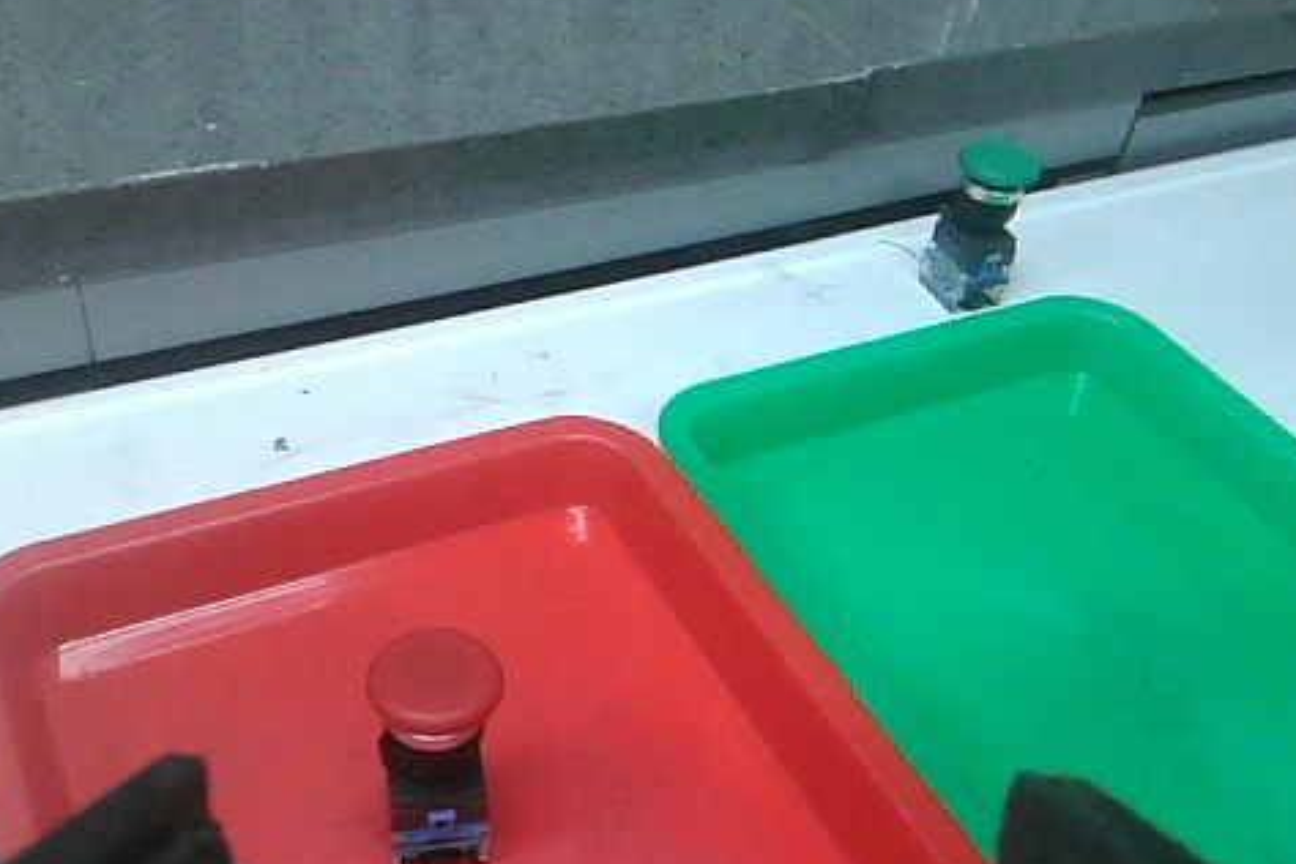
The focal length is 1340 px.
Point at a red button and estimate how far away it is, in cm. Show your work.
Location: (433, 682)
Edges: (367, 689), (501, 689)
Size in pixels = 501 - 367 = 134 px
Actual size ≈ 3.7 cm
Distance = focal length * actual size / size in pixels = 1340 * 3.7 / 134 = 37.0 cm
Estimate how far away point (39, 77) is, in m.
0.556
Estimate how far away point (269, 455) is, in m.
0.553
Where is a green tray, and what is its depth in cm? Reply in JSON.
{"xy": [1064, 559], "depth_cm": 55.2}
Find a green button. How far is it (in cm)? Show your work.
Location: (993, 162)
Edges: (961, 165), (1040, 165)
Size in pixels = 1040 - 961 = 79 px
Actual size ≈ 3.9 cm
Distance = focal length * actual size / size in pixels = 1340 * 3.9 / 79 = 66.2 cm
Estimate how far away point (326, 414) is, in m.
0.575
